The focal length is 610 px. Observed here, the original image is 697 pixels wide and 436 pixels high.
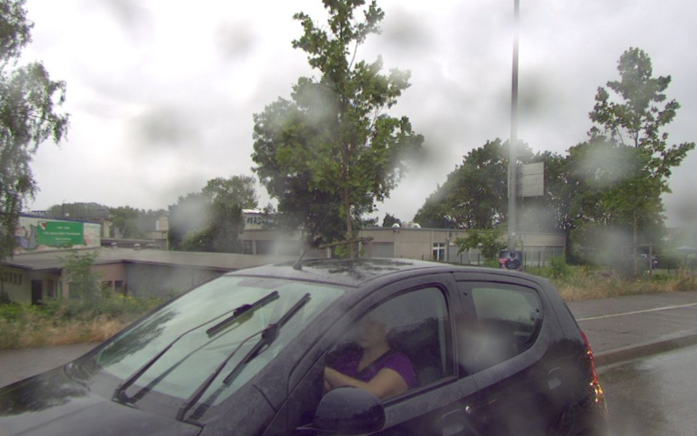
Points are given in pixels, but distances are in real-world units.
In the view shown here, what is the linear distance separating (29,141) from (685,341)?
105ft

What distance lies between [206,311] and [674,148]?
2163 cm

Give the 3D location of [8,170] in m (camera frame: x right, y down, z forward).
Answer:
(-19.80, -2.67, 34.70)

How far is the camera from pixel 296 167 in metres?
12.4

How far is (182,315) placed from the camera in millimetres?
3042

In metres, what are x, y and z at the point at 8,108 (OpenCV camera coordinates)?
(-16.82, -5.17, 29.57)

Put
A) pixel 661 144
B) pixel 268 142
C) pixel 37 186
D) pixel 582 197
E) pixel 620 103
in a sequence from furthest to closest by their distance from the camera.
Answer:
pixel 582 197 > pixel 268 142 > pixel 37 186 > pixel 620 103 > pixel 661 144

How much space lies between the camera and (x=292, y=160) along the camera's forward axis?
41.7 ft

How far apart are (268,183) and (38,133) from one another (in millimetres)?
15675

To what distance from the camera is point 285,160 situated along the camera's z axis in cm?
1248

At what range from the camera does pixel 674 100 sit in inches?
839

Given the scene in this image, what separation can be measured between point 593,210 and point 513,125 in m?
62.0

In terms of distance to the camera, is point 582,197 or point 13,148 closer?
point 13,148

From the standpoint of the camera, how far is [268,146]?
1728 inches

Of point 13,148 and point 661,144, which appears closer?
point 661,144

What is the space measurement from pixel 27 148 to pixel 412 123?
2933 cm

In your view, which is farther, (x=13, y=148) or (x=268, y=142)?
(x=268, y=142)

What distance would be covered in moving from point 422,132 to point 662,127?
13.9 metres

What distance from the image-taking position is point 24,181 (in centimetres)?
3194

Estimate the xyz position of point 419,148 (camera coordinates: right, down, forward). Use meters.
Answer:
(1.38, -1.31, 12.19)

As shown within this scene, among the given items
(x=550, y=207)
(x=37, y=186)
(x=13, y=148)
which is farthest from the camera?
(x=550, y=207)

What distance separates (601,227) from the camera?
236 feet

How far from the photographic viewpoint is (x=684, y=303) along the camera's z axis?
627 inches
